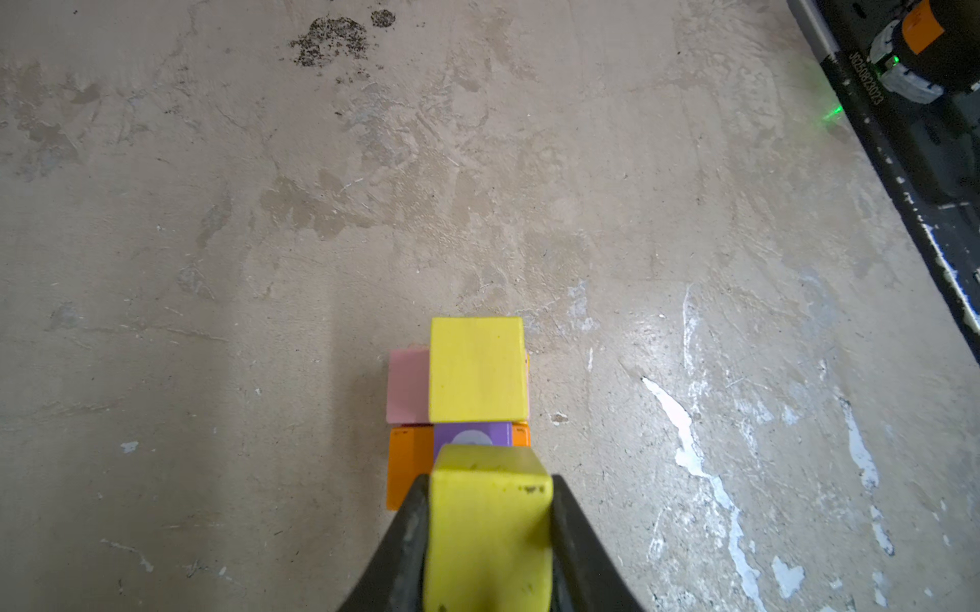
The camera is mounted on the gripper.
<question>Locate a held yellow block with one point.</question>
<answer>488,534</answer>
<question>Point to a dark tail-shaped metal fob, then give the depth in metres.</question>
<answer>I don't see any dark tail-shaped metal fob in this image.</answer>
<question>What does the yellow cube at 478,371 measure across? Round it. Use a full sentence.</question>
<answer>The yellow cube at 478,371 is roughly 0.03 metres across.</answer>
